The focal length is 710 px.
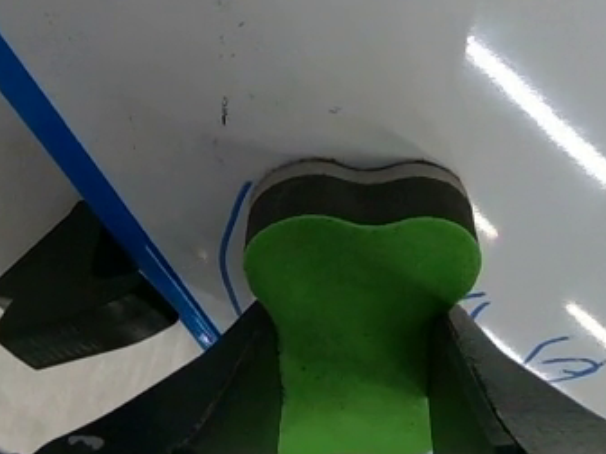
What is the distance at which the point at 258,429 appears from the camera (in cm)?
10.6

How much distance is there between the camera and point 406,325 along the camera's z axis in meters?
0.128

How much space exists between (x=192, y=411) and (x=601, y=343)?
0.377ft

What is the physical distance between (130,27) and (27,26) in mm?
16

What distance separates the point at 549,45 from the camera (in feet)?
0.370

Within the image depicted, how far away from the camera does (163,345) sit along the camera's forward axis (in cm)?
18.3

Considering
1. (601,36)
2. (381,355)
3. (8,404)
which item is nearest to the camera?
(601,36)

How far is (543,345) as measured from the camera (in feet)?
0.536

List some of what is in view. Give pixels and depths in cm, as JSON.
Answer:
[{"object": "eraser", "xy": [359, 325], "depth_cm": 12.8}, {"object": "board", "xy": [251, 17], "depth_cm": 11.2}]

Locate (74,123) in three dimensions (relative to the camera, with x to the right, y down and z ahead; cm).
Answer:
(-3.9, -1.8, 12.5)

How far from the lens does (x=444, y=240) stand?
118 millimetres

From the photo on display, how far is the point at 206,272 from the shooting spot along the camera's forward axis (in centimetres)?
14.9

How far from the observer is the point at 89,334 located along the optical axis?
0.126 m

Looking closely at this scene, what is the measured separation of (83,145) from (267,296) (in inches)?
1.66

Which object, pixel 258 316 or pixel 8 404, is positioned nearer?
pixel 258 316

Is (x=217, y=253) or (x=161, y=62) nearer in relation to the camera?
(x=161, y=62)

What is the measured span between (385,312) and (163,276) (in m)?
0.045

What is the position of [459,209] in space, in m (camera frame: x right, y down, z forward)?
(0.027, -0.003, 0.119)
